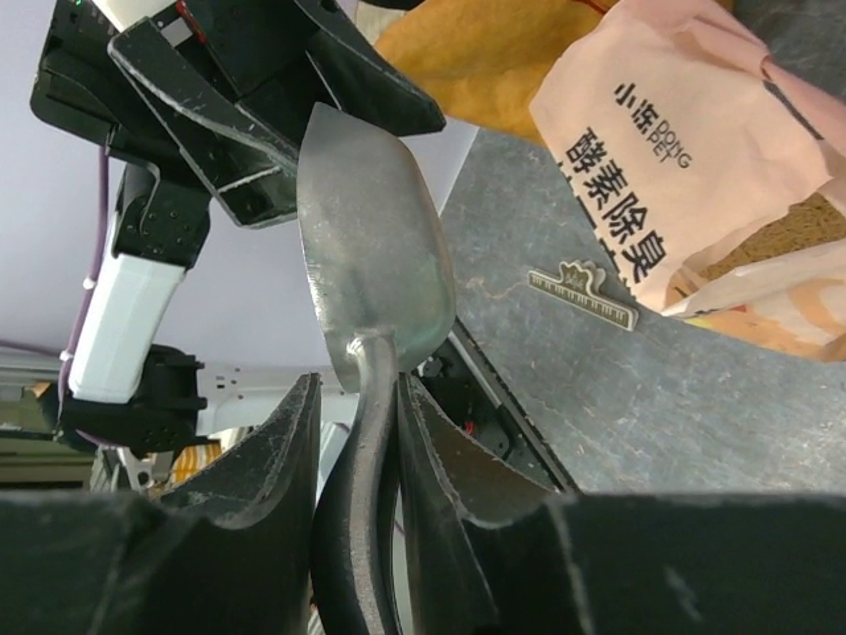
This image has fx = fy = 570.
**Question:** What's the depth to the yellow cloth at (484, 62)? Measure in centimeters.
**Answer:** 47.9cm

